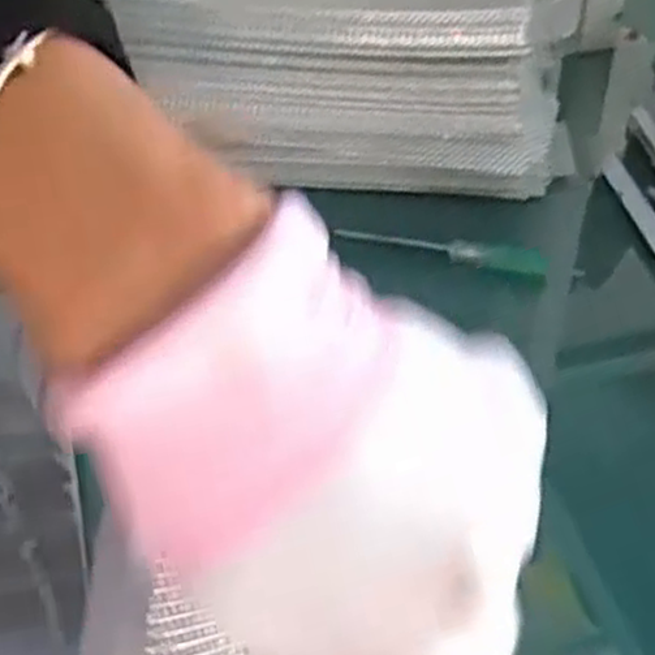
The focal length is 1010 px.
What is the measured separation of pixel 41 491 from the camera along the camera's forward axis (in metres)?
0.81

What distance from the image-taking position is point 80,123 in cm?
21.1

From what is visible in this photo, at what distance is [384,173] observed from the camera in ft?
2.17

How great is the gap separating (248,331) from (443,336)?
4.9 centimetres

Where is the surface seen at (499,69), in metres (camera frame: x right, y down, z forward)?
(0.098, -0.147, 0.577)

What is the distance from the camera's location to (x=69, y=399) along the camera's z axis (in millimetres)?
188

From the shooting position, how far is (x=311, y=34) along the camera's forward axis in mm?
586

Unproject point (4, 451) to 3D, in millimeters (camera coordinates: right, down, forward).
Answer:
(-245, 94, 771)

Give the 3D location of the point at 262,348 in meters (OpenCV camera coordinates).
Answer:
(-0.012, 0.004, 0.183)

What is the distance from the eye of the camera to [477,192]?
0.66 metres

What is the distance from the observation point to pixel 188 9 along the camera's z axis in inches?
23.13

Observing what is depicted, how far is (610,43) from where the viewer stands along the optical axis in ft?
2.65

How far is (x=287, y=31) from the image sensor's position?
0.59m
